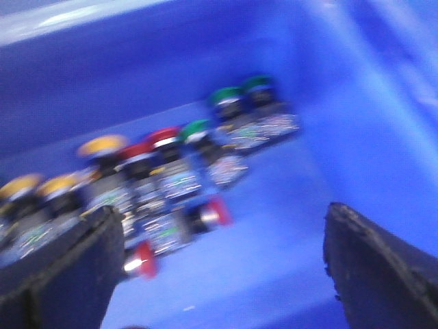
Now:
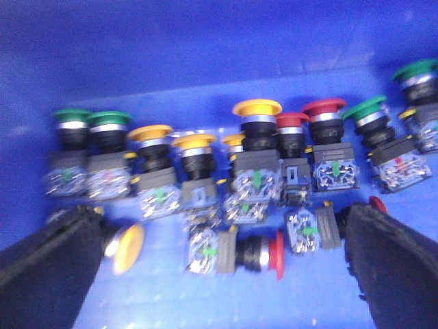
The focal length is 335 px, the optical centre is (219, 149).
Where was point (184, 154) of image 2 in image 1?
[49, 198]
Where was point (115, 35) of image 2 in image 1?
out of view
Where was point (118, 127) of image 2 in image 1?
out of view
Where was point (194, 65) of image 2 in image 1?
[47, 124]
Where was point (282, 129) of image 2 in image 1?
[129, 159]
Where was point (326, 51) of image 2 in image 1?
[152, 95]
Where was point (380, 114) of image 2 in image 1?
[201, 132]
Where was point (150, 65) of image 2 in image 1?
[6, 131]
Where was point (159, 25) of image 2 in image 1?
[0, 97]
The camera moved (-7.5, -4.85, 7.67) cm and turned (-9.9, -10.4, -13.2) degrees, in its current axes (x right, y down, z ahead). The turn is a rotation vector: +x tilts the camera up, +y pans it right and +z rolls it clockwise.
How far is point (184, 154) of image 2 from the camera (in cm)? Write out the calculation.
Same point in image 1: (49, 198)
Lens distortion: small
Corrected for the turn = (49, 198) rotated by (9.9, 10.4, 13.2) degrees = (120, 108)
Parallax in x = 120 - 184 = -64 px
Pixels from centre = 120 - 219 = -99 px
Depth = (focal length * move right - pixels from centre * move ahead) / parallax = (335 * (-7.5) - (-99) * 7.67) / (-64) = (-2512.5 - (-759.33)) / (-64) = -1753.17 / (-64) = 27.4 cm
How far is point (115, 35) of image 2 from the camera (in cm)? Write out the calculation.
Same point in image 1: out of view, so can't triangulate
Estimated depth ≈ 24.0 cm
